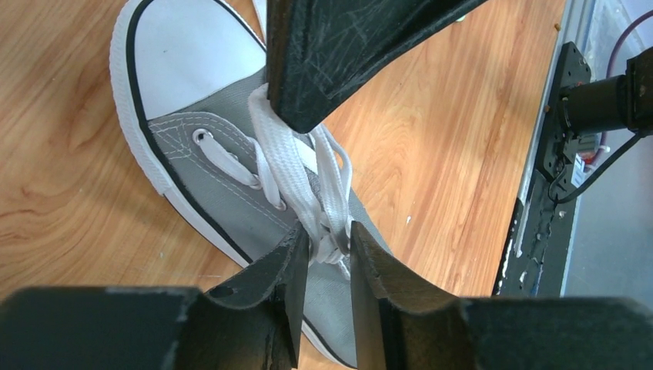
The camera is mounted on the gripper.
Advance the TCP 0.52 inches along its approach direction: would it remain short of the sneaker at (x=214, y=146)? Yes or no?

Yes.

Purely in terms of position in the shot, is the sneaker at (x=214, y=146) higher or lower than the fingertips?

Higher.

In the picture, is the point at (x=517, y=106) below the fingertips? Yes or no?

No.

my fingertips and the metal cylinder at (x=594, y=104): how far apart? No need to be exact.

16 inches.

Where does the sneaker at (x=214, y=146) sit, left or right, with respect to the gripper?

Left.

